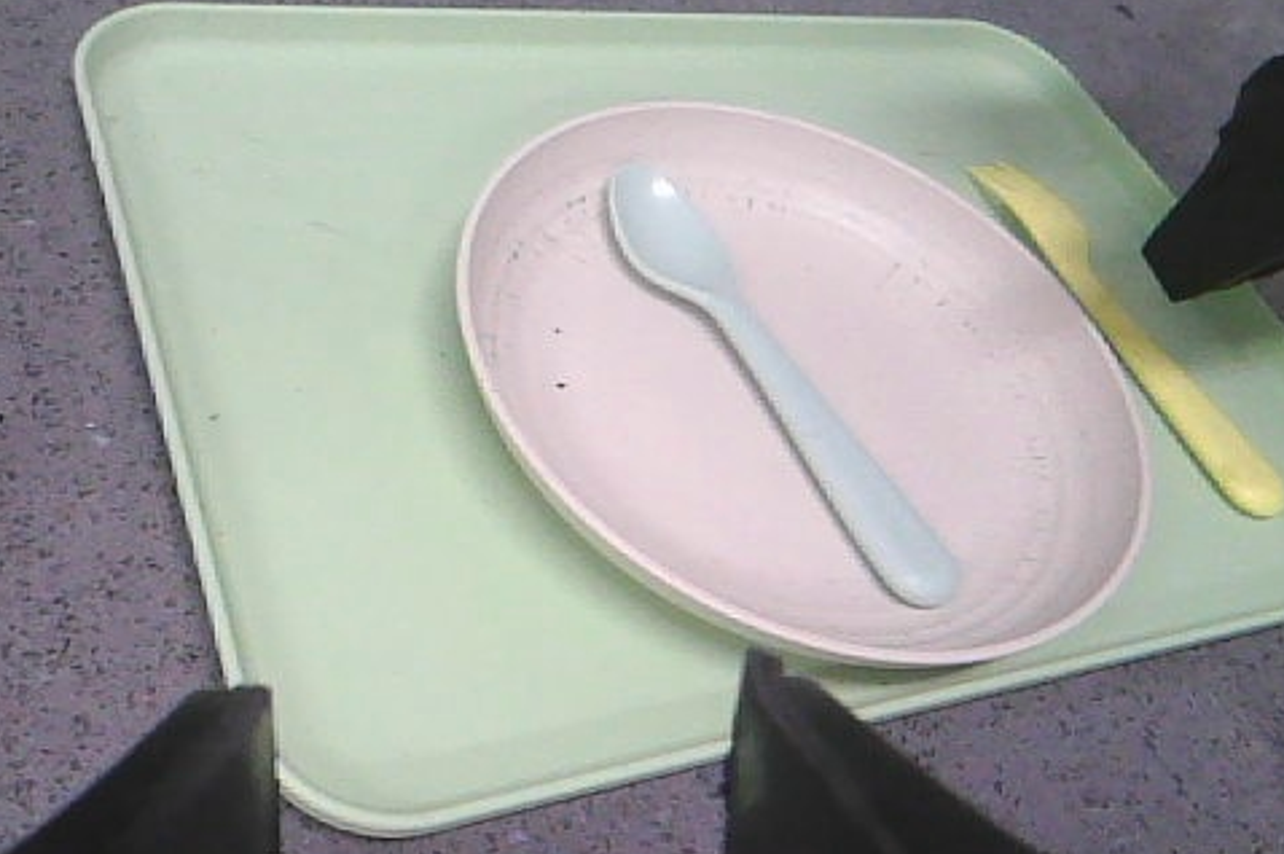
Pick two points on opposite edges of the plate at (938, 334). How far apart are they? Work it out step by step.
Physical size ≈ 19.3 cm
Edges: (473, 207), (1126, 569)
Apparent size = √((1126 - 473)² + (569 - 207)²) = 747 px
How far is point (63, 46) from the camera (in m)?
0.399
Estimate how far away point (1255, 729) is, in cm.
35.9
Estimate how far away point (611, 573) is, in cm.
33.0
